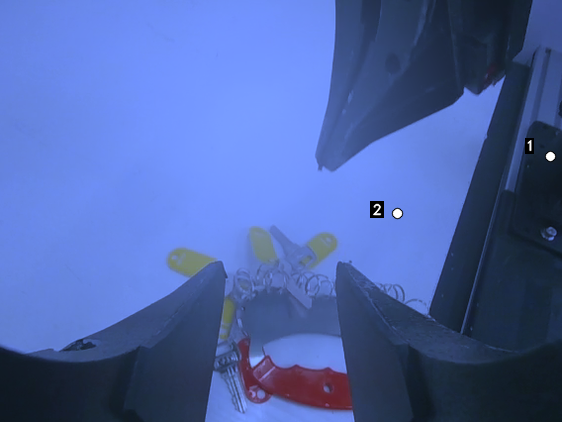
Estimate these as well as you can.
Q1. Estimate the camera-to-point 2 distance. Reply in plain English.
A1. I'd say 390 mm.

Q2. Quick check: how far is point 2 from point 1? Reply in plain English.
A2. That's roughly 176 mm.

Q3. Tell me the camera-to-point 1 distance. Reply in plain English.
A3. 402 mm from the camera.

